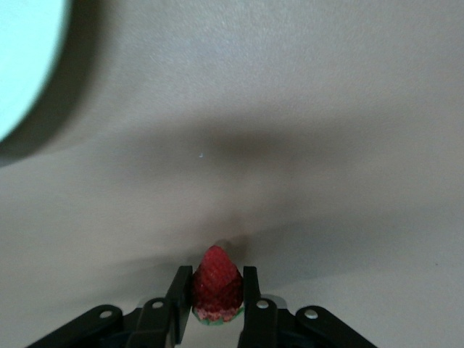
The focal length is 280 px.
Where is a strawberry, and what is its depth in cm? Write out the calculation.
Position in the image: (218, 280)
Edge pixels: (217, 246), (217, 323)
Size in pixels = 323 - 246 = 77 px
Actual size: about 3.8 cm
Depth = focal length * actual size / size in pixels = 280 * 3.8 / 77 = 13.8 cm
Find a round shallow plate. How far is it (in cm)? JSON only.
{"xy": [32, 25], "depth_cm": 11.6}
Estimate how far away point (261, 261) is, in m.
0.161
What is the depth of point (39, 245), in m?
0.161
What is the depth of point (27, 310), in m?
0.177
